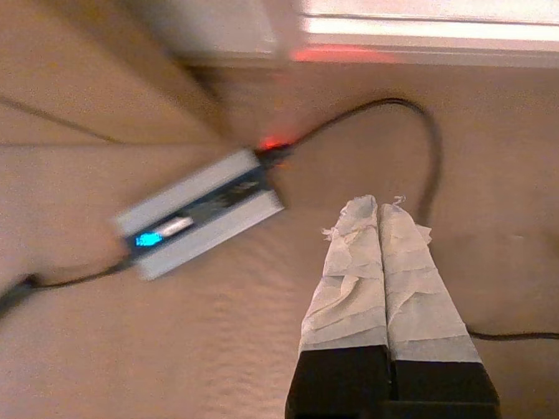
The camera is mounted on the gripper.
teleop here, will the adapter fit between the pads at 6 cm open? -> no
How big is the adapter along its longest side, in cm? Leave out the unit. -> 21
